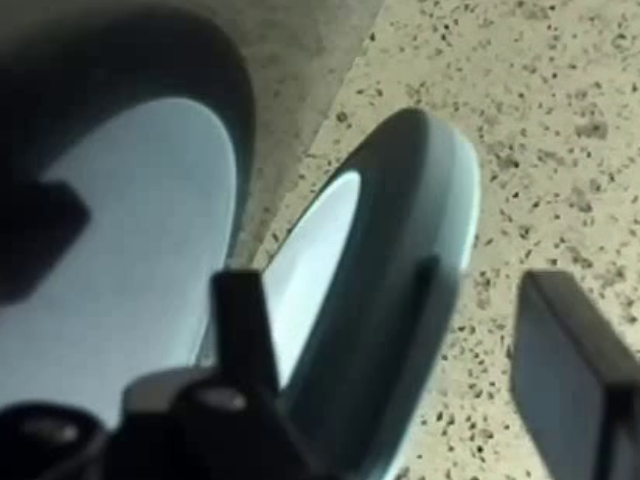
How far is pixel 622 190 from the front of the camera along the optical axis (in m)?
0.425

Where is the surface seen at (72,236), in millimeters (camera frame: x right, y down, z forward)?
(-32, 0, 142)

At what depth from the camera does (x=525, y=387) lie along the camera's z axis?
17.1 cm

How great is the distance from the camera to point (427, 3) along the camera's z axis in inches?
17.42

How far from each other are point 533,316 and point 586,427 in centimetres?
2.5

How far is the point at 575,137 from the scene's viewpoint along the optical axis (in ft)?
1.414

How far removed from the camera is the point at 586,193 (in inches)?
16.64

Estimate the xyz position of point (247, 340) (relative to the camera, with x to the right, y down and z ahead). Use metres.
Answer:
(-0.009, 0.013, 0.143)

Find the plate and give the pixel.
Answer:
(413, 230)

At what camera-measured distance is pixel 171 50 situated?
15.0 cm

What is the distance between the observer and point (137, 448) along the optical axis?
124mm

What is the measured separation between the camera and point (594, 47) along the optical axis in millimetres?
447
